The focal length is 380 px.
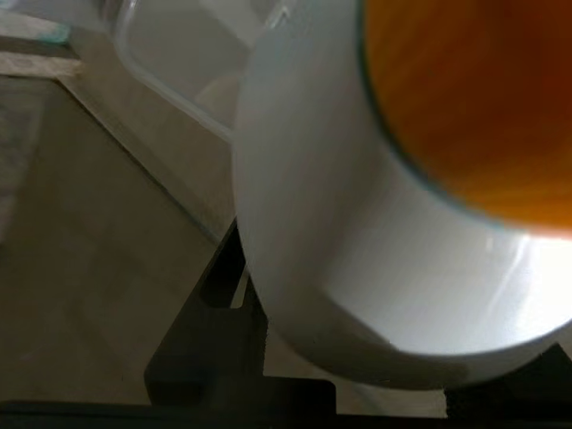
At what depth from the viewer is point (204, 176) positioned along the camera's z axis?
2.335 feet

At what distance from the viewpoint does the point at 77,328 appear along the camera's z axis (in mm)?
957

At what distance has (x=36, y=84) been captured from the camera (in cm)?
76.3

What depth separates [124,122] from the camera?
2.483 feet

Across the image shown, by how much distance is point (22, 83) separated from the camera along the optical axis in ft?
2.43

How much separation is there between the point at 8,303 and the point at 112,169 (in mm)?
585

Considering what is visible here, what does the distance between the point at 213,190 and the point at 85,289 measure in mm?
429

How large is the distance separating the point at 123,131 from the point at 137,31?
0.50 m

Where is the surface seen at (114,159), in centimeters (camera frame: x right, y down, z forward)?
(-33.4, -10.9, 77.9)

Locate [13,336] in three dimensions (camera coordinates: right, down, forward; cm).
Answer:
(-74.7, 33.6, 110.7)

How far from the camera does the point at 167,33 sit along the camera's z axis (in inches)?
11.52

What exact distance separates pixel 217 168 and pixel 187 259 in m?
0.21

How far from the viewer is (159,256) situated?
80.9cm

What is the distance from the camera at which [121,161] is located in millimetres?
774

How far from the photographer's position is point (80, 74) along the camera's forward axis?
77.6cm

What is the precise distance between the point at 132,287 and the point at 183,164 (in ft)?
1.04

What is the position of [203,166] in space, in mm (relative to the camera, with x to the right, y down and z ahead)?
(-147, -87, 706)

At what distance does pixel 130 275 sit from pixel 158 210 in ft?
0.58
